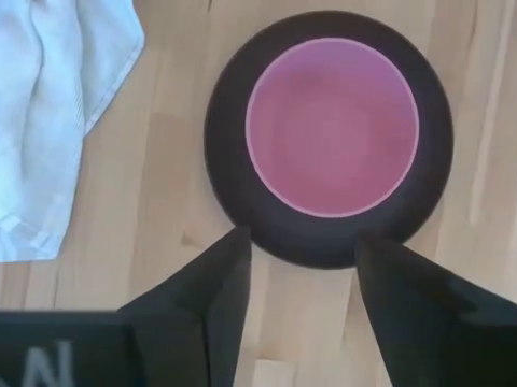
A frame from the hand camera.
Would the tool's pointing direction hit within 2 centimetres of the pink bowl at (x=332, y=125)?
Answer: no
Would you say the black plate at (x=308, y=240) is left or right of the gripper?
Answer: right
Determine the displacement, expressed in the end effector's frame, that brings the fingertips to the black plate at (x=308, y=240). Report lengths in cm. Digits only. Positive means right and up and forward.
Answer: [3, -11, 21]
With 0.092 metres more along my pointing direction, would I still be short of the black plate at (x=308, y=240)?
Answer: yes
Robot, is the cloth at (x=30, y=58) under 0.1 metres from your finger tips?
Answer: no
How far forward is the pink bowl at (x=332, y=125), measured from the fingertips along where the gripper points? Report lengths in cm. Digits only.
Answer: 26
